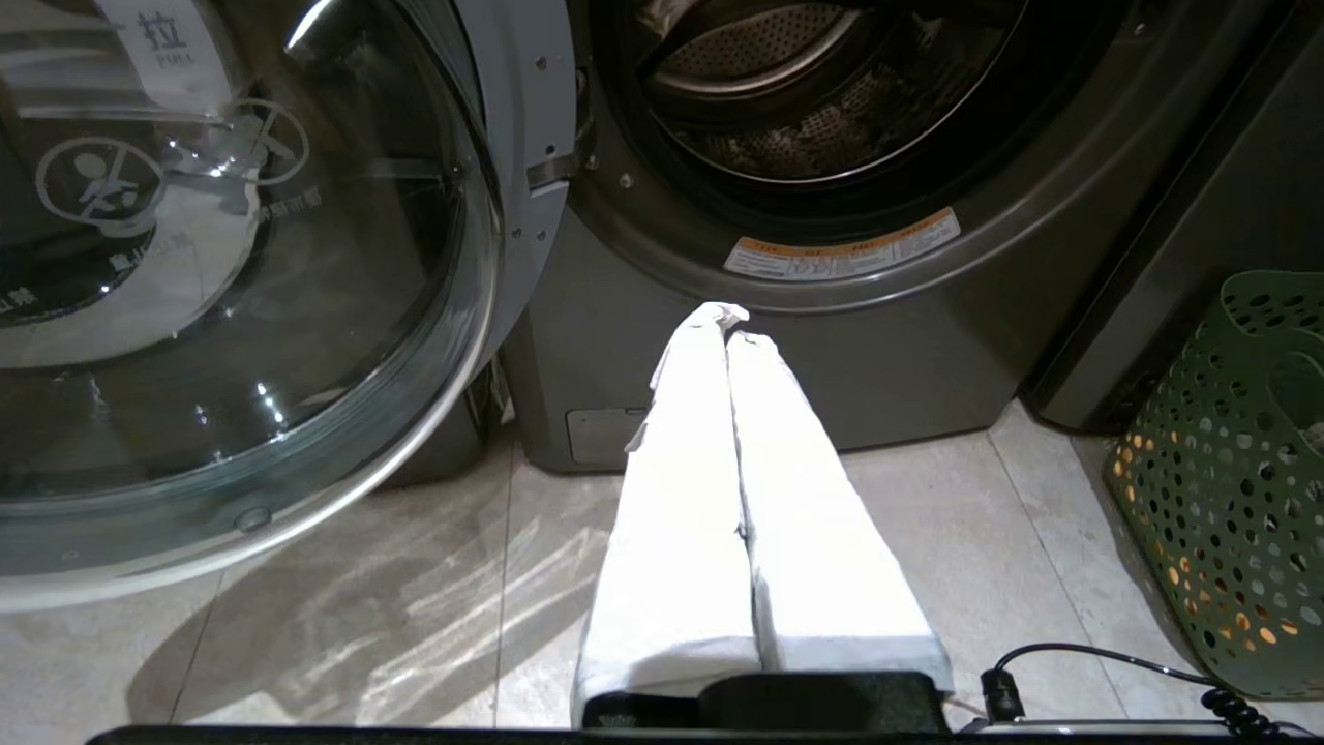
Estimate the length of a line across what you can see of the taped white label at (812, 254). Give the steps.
True size ≈ 23.0 cm
Opposite edges: (724, 267), (958, 233)
Apparent size = √((958 − 724)² + (267 − 233)²) = 236 px
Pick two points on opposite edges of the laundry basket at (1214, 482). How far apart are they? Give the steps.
True size ≈ 37.7 cm
Opposite edges: (1214, 306), (1214, 674)
Apparent size = 674 − 306 = 368 px
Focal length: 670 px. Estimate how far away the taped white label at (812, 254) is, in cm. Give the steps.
Depth = focal length × true size / apparent size = 670 × 23.0 / 236 = 65.3 cm
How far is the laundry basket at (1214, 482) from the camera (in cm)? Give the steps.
Depth = focal length × true size / apparent size = 670 × 37.7 / 368 = 68.6 cm
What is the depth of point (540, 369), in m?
0.70
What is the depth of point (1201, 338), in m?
0.68
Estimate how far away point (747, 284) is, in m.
0.64
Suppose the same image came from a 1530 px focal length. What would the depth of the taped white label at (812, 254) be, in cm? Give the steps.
Depth = focal length × true size / apparent size = 1530 × 23.0 / 236 = 149.1 cm
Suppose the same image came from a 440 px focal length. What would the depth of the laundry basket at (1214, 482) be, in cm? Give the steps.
Depth = focal length × true size / apparent size = 440 × 37.7 / 368 = 45.1 cm
